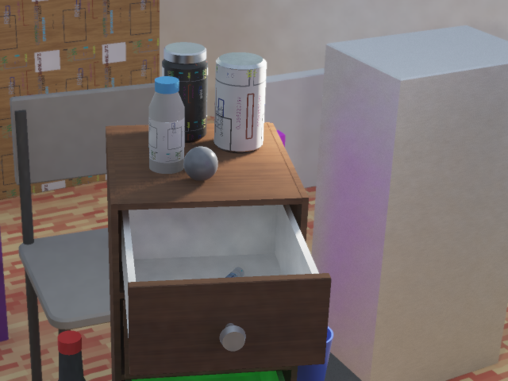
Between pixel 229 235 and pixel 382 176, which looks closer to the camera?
pixel 229 235

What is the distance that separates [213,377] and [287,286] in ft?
1.547

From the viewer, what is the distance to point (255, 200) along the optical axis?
1220mm

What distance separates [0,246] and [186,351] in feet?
6.259

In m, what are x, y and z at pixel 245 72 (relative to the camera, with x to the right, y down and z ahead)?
(-0.011, -0.151, 1.299)

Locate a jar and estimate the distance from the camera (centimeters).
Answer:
[190, 84], 133.6 centimeters

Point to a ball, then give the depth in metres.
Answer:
(200, 163), 1.237 metres

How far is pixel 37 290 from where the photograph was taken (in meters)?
2.393

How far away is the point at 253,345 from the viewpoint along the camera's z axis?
1.094 metres

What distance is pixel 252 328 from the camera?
1084mm

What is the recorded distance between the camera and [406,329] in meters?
2.733

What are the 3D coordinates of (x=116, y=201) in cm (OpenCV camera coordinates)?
(-16.3, 1.3, 120.0)

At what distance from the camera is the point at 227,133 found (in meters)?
1.337

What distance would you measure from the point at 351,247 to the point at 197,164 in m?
1.511

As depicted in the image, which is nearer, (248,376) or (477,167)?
(248,376)

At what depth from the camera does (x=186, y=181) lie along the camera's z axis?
1.261 meters

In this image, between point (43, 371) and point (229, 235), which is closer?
point (229, 235)

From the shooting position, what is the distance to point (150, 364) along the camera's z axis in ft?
3.553

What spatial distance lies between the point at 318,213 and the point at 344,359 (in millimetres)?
416
